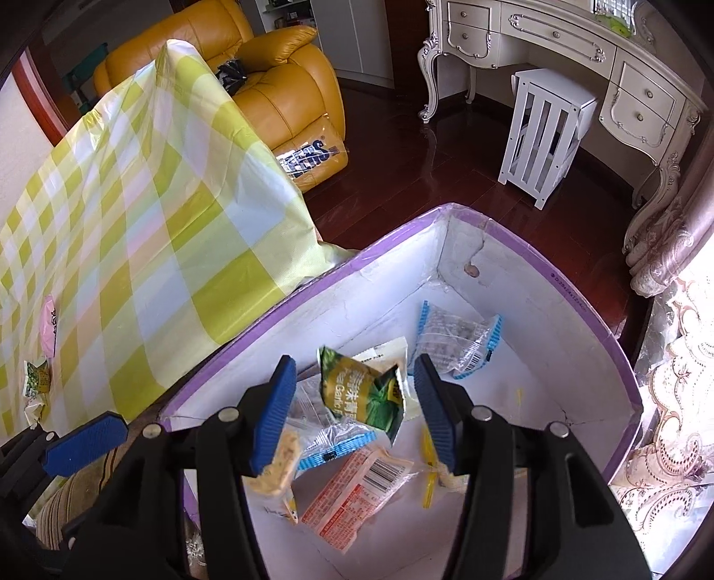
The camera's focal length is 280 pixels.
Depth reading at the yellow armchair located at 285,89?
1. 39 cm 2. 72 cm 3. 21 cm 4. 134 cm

2

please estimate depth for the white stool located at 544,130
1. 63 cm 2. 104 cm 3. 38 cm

1

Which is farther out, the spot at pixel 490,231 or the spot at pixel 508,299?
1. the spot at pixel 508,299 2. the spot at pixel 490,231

1

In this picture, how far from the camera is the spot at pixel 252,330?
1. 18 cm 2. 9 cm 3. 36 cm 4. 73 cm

1

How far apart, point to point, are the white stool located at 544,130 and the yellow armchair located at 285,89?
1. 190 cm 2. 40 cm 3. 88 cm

3

